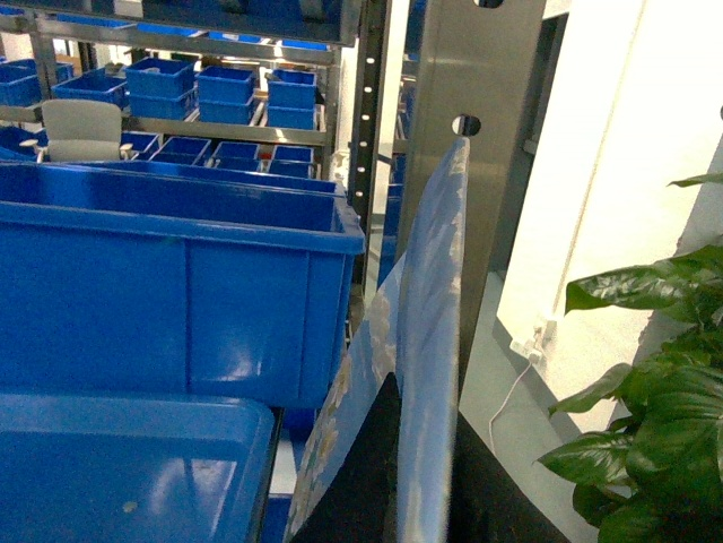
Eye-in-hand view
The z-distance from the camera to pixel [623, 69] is 51 in.
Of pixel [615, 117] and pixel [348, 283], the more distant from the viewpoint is pixel [615, 117].
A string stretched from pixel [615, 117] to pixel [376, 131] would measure 35 in.
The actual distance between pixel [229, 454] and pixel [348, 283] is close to 7 in.
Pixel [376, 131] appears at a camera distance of 33 in.
